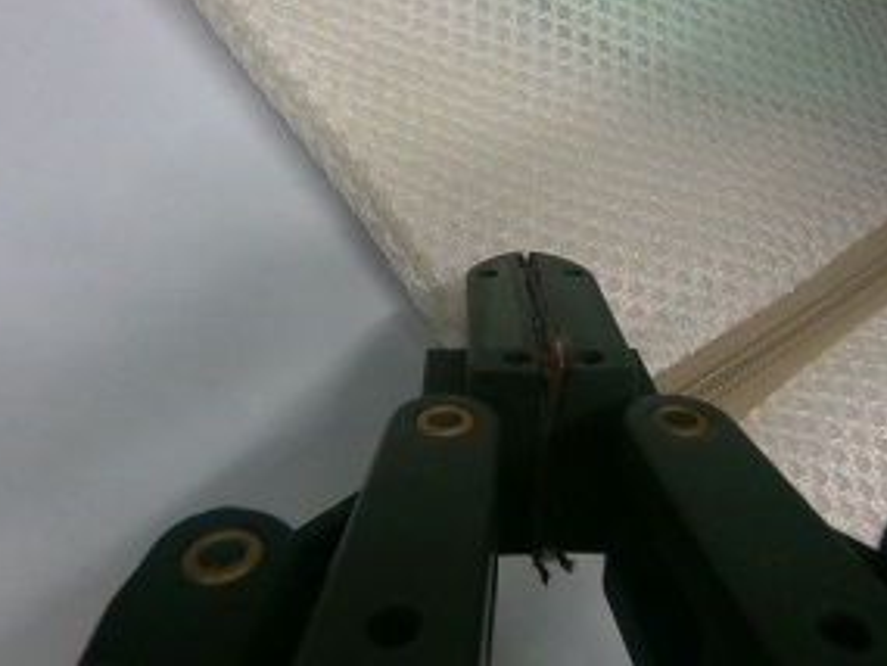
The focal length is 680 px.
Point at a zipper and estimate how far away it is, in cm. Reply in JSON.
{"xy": [742, 365], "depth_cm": 10.5}
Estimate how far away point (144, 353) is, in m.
0.104
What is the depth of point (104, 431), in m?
0.099
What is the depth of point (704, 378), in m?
0.104
